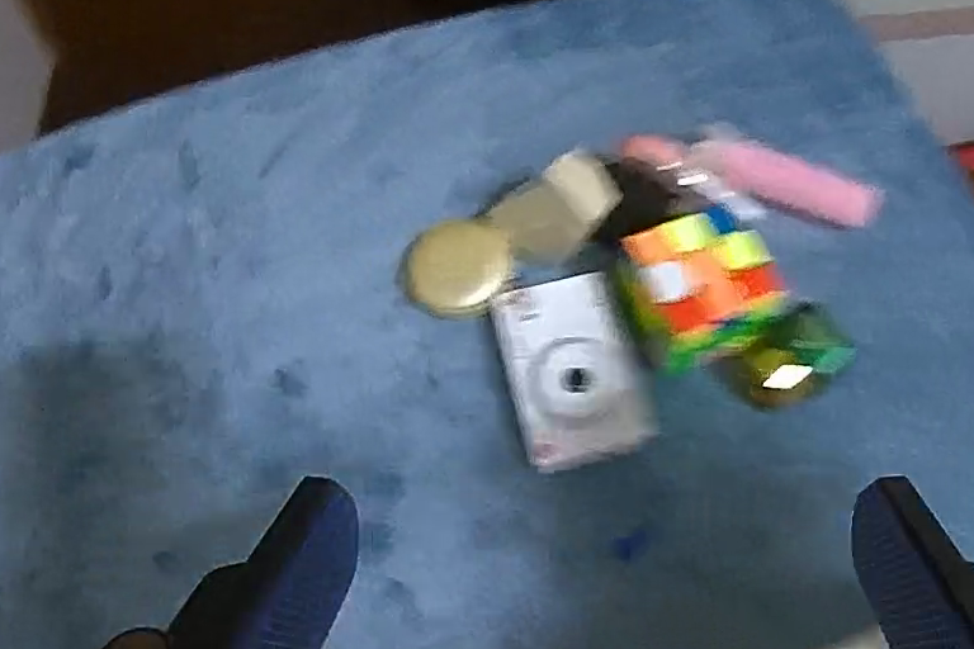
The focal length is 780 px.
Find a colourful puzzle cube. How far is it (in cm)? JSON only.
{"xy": [696, 279], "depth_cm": 32.8}
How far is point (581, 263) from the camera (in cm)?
38.6
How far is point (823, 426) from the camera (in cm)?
35.0
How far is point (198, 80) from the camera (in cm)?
134.7
